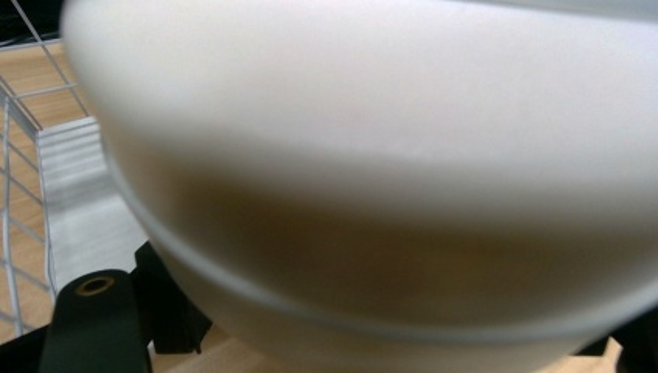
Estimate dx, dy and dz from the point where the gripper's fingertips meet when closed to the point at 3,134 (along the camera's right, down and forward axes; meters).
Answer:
(-0.165, -0.032, 0.047)

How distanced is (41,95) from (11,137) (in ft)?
0.144

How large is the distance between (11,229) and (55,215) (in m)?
0.033

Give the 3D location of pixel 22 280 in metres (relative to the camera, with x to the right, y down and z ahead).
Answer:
(-0.144, 0.044, 0.157)

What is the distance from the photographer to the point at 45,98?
0.767 feet

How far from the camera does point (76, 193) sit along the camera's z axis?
0.561 feet

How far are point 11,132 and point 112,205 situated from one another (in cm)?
10.7

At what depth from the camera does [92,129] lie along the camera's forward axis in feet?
0.647

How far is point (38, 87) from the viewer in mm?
240

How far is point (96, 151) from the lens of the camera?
0.617ft

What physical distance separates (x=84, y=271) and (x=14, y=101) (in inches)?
4.40

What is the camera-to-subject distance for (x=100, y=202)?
16.9 cm

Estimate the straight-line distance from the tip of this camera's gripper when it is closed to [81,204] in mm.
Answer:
144

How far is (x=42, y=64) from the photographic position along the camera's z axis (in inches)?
10.10

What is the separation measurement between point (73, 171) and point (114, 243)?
5.4 centimetres

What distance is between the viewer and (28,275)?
0.478 ft

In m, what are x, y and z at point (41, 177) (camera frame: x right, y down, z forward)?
(-0.151, -0.005, 0.175)

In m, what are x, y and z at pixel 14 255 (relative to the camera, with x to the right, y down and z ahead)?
(-0.155, 0.034, 0.165)

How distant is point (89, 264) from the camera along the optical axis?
0.150 metres

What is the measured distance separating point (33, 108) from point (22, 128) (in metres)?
0.053
